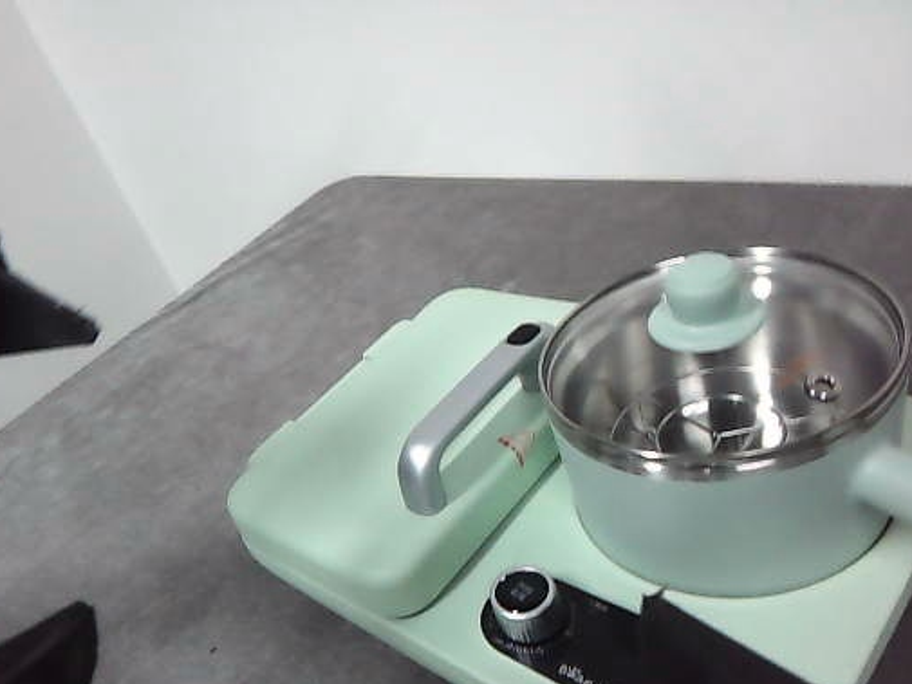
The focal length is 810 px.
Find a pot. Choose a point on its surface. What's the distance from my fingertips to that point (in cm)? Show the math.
Where the fingertips would meet: pixel (373, 625), depth ≈ 12.3 cm
Pot: pixel (743, 477), depth ≈ 33.2 cm
Ahead = object depth − fingertip depth = 33.2 − 12.3 = 20.9 cm
Right of the fingertips ≈ 15.2 cm
Down from the fingertips ≈ -1.1 cm
Distance = √(ahead² + right² + down²) = √(20.9² + 15.2² + (-1.1)²) = 25.9 cm
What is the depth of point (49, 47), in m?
1.362
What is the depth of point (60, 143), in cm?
137.8
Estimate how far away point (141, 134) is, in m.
1.363
